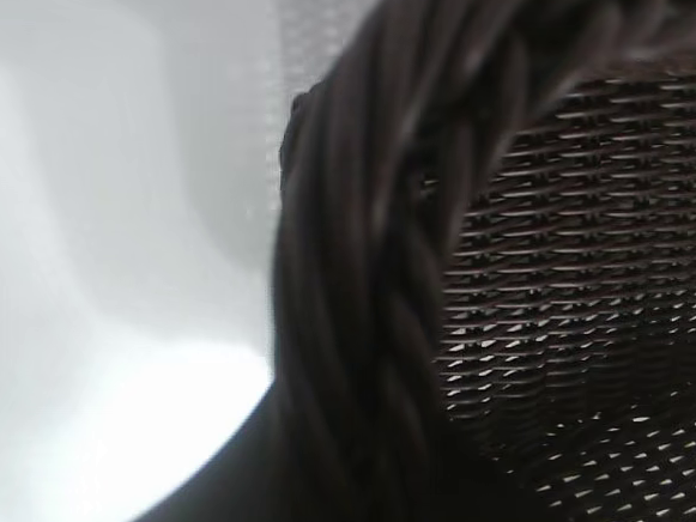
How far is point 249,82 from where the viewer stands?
197 millimetres

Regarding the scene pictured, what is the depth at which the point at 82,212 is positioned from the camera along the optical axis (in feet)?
0.63

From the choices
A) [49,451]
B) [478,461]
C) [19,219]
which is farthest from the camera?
[49,451]

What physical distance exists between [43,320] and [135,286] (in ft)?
0.10

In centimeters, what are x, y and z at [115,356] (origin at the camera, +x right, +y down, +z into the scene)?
(-7.8, 3.2, 21.0)

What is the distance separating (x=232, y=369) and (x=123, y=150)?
0.282 ft

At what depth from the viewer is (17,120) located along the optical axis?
0.18 metres

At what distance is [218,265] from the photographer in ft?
0.70

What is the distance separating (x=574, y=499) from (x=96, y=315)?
0.16 m

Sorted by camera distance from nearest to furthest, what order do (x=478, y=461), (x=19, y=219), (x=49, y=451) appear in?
(x=478, y=461) < (x=19, y=219) < (x=49, y=451)

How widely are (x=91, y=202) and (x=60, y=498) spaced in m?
0.11

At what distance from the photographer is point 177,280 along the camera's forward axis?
20.9cm

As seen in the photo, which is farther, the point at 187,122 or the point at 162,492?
the point at 162,492

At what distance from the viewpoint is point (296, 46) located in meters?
0.20

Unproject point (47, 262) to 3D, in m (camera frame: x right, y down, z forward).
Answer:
(-0.093, 0.001, 0.193)

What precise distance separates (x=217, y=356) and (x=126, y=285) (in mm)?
41

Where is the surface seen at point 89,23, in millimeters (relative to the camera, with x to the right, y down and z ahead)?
(-74, -68, 177)

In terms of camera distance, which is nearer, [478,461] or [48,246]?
[478,461]

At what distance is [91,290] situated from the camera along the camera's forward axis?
0.658ft

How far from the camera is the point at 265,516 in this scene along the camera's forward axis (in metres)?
0.07

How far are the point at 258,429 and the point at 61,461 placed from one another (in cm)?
15.7

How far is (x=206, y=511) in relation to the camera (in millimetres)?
68

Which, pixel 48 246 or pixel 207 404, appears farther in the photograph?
pixel 207 404
